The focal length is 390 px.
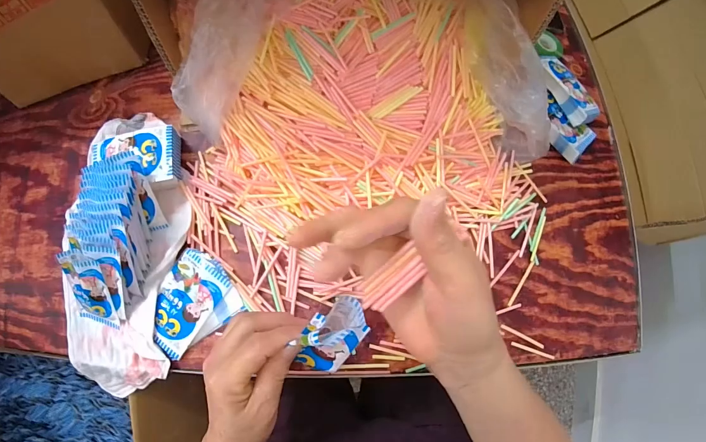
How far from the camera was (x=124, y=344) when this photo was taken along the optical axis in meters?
0.375

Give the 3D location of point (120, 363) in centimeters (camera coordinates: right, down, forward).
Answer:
(-26.2, 15.4, 36.5)

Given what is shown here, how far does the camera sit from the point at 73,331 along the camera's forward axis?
1.216 ft

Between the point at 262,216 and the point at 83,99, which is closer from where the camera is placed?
the point at 262,216

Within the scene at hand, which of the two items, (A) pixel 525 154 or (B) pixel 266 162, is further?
(A) pixel 525 154

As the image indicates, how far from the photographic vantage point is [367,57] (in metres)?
0.416

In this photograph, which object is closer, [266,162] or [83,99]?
[266,162]

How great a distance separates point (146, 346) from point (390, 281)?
304 millimetres

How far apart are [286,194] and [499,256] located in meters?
0.247

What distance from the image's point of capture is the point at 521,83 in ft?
1.079

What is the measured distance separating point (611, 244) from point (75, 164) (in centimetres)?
73.2

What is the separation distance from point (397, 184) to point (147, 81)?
0.375 metres

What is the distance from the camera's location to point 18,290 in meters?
0.381

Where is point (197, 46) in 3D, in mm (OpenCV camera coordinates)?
(-143, -171, 327)

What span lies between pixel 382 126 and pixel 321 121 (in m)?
0.066

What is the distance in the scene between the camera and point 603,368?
2.831ft

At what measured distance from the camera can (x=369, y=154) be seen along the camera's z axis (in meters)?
0.416

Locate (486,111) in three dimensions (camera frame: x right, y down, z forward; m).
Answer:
(0.158, -0.133, 0.436)

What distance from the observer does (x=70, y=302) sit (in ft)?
1.249

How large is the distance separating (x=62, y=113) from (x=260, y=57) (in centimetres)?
33.9

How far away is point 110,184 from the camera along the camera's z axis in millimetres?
349
